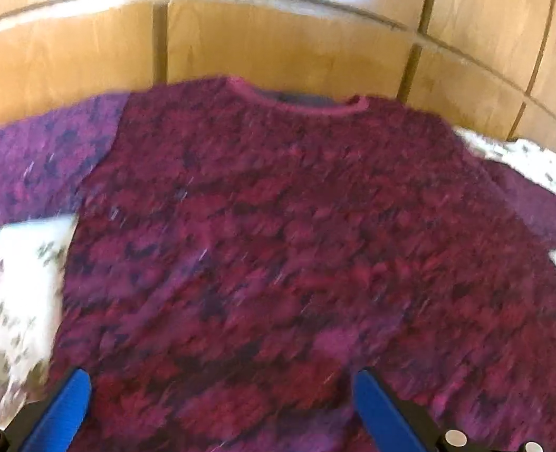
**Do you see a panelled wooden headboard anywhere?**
yes

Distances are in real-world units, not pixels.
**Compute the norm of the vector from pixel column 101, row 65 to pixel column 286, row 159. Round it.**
Somewhere around 11 inches.

